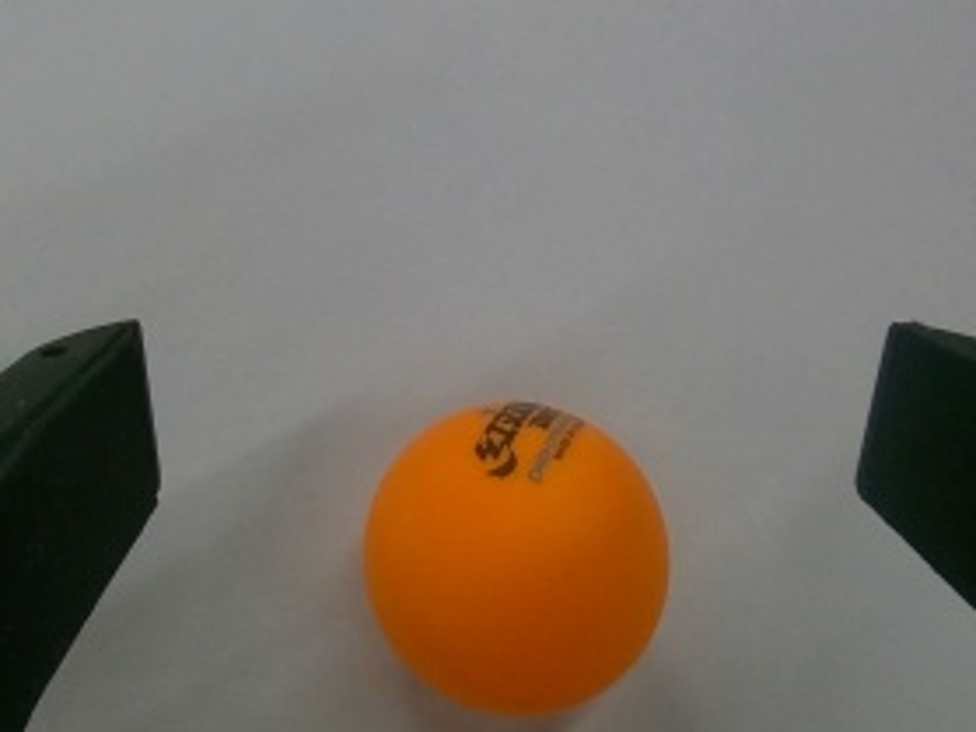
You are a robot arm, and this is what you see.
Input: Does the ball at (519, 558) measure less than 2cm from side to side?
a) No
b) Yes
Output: a)
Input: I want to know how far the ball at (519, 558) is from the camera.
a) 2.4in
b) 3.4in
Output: b)
